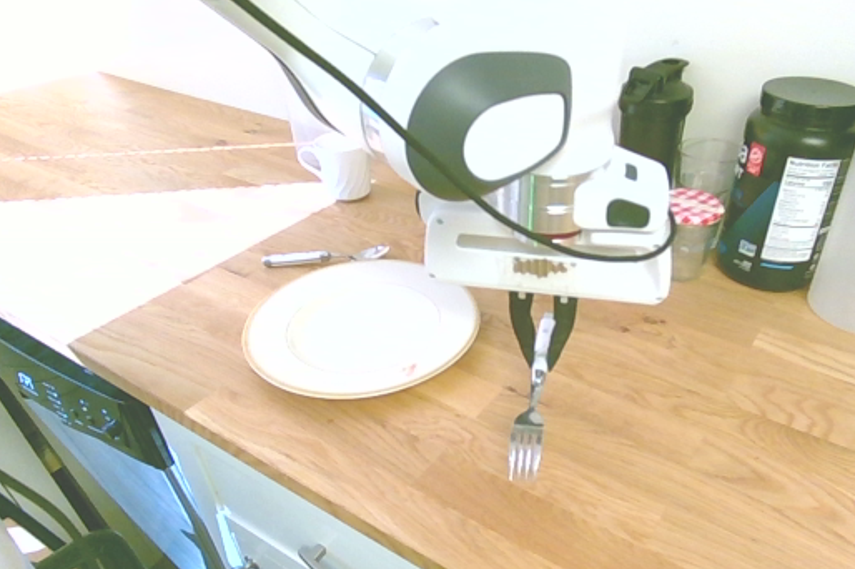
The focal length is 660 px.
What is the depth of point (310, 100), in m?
0.420
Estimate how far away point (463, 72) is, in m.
0.330
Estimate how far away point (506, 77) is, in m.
0.337
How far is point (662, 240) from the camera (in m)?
0.473
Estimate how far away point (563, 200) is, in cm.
44.5
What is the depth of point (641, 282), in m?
0.509
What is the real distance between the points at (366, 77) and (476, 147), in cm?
7.3
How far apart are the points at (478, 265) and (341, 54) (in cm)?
19.7
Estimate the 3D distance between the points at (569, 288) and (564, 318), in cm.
3.9
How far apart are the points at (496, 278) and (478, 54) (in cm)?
22.0
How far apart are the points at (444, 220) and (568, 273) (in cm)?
10.4
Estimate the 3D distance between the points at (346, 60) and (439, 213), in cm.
14.7
